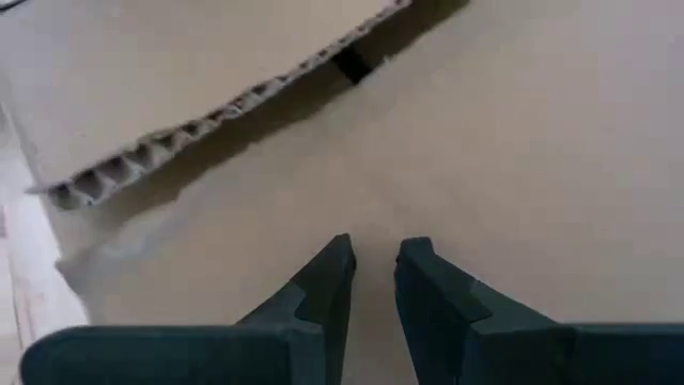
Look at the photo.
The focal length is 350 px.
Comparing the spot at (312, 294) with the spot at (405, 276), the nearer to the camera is the spot at (312, 294).
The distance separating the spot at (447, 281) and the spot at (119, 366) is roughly 60 mm.
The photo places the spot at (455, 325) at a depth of 63 mm.
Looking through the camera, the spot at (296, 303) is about 64 mm away.
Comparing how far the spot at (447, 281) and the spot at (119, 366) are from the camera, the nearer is the spot at (119, 366).
